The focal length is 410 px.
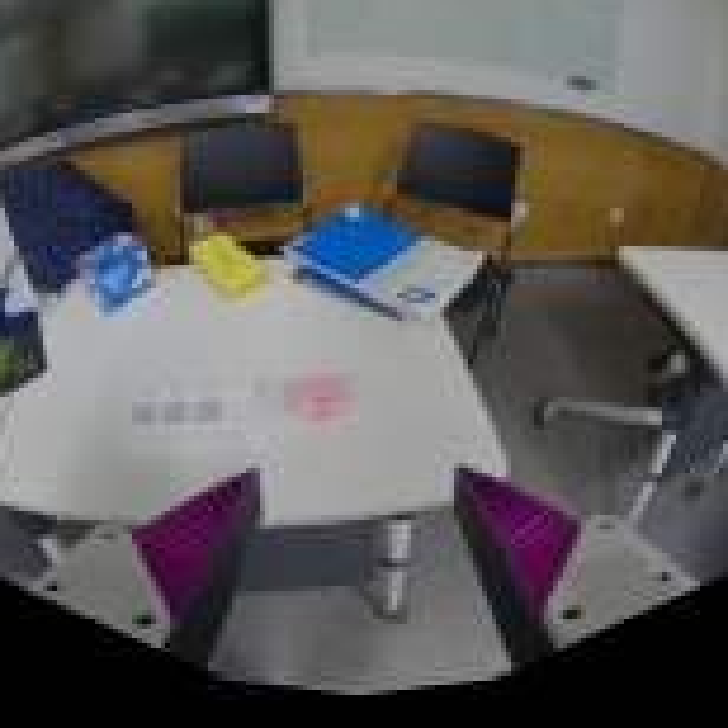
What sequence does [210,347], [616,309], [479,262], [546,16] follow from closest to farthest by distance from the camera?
[210,347] < [479,262] < [546,16] < [616,309]

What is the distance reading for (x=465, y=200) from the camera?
4.457 feet

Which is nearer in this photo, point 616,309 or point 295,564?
point 295,564

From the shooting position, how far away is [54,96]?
962 mm

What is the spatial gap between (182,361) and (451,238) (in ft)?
5.510

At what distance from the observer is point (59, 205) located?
1.031 m

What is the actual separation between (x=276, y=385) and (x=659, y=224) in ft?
9.175

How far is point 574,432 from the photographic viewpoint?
1466 millimetres

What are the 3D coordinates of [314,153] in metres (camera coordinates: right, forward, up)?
(-0.204, 1.530, 0.855)

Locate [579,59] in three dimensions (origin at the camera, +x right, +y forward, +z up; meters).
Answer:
(1.010, 1.304, 1.363)

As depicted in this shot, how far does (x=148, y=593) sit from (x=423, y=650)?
1.147m

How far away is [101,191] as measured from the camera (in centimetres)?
119.8

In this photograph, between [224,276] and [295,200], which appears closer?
[224,276]

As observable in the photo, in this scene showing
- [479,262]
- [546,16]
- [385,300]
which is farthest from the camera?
[546,16]

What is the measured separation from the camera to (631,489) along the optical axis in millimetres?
1275

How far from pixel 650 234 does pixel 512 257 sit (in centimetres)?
113.3

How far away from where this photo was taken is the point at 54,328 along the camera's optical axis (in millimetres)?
582

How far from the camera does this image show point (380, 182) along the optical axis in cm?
168.2

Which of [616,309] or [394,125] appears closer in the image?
[394,125]

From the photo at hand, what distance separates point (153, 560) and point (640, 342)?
7.630 feet

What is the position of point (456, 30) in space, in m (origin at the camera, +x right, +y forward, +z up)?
(0.376, 1.205, 1.299)

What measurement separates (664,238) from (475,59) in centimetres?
195.0

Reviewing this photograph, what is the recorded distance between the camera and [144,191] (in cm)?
146.2
